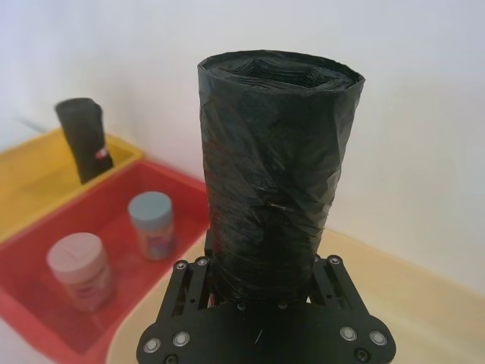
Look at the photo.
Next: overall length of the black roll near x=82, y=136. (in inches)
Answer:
4.1 inches
